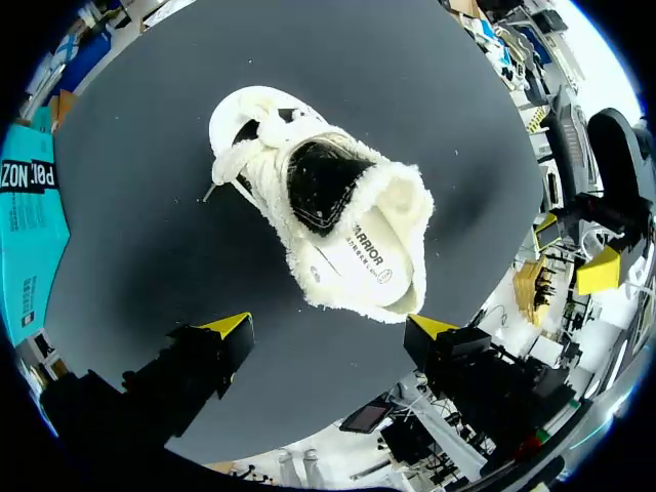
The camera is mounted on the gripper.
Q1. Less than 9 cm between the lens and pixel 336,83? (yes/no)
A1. no

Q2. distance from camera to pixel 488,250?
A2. 27.8 cm

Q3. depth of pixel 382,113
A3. 21.0 cm

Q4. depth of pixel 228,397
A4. 20.8 cm

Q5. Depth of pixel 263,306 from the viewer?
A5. 20.6 cm

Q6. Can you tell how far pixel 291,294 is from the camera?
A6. 21.1 cm

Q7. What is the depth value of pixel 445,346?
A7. 6.7 cm

